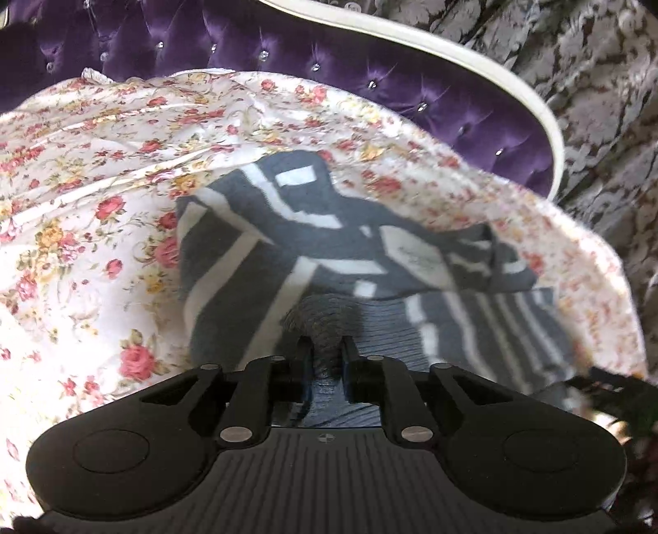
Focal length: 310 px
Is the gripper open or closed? Mostly closed, with a small gap
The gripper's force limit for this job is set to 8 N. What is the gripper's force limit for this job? The gripper's force limit is 8 N.
the depth at the floral bedspread at (82, 205)? Answer in a sentence. The camera sees the floral bedspread at (82, 205) at a depth of 17.4 cm.
which one closer to camera, the point at (156, 183) or the point at (312, 57)? Answer in a sentence. Of the point at (156, 183) and the point at (312, 57), the shallower in depth is the point at (156, 183).
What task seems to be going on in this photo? A striped knitted garment on a bed seems to be being folded or picked up.
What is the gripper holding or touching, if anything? It seems to be holding or touching the edge of a grey and white striped knitted garment.
Depth estimate for the point at (148, 239), please. Answer in a sentence. Seen from the camera, the point at (148, 239) lies at a depth of 17.8 cm.
